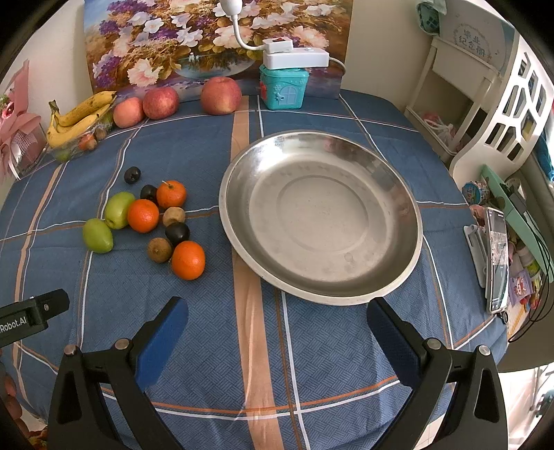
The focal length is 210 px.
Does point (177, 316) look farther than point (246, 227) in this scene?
No

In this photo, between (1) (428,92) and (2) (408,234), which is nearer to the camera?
(2) (408,234)

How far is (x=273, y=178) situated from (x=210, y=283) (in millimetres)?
144

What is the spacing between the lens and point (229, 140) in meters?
0.277

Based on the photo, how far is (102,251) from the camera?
18.3cm

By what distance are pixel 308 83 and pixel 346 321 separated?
1.448 ft

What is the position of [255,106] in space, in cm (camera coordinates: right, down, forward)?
(-3.9, -24.7, 34.5)

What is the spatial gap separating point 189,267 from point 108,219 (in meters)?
0.126

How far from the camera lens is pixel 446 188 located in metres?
0.288

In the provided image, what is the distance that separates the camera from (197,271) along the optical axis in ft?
0.573

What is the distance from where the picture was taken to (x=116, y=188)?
236 millimetres

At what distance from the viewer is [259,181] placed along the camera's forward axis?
0.247 m

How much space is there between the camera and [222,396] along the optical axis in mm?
140

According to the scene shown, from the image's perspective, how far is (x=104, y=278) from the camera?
17.8cm

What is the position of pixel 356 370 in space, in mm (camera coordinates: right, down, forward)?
(73, 121, 156)

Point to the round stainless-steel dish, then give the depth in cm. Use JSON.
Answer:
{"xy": [320, 217], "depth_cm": 23.4}

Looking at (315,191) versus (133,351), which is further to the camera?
(315,191)

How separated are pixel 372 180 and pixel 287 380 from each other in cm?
25.6
